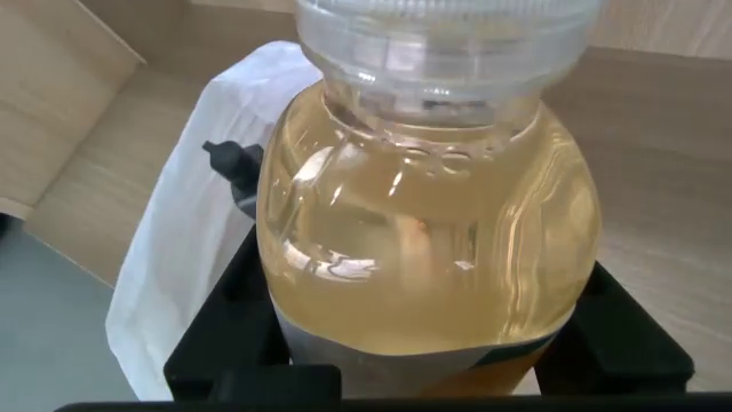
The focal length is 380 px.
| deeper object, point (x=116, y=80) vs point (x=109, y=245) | Point (x=116, y=80). |
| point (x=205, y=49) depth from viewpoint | 68 centimetres. |
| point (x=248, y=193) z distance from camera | 34 centimetres. |
